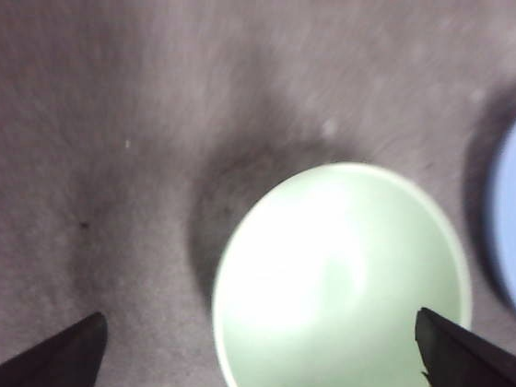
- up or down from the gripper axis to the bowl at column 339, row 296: down
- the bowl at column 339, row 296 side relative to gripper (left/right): right
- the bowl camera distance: 252 mm
